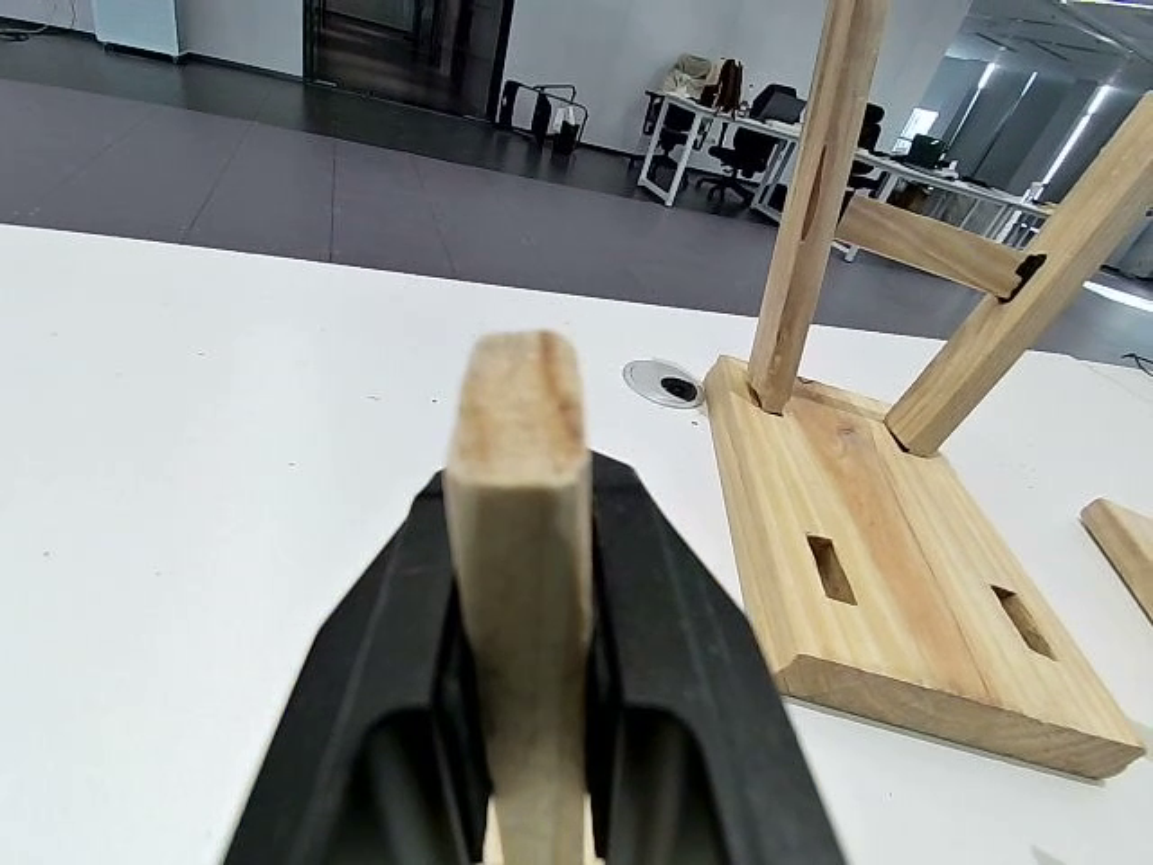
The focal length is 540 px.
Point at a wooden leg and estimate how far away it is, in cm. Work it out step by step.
Pixel: (806, 274)
Endpoints: (787, 197), (838, 208)
Size in the image = √((838 - 787)² + (208 - 197)²) = 52 px
Actual size ≈ 2.9 cm
Depth = focal length · actual size / size in the image = 540 · 2.9 / 52 = 30.1 cm
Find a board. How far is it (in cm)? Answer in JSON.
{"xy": [894, 611], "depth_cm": 22.9}
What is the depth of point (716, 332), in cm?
52.6
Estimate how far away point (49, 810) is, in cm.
12.8
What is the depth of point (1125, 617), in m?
0.308
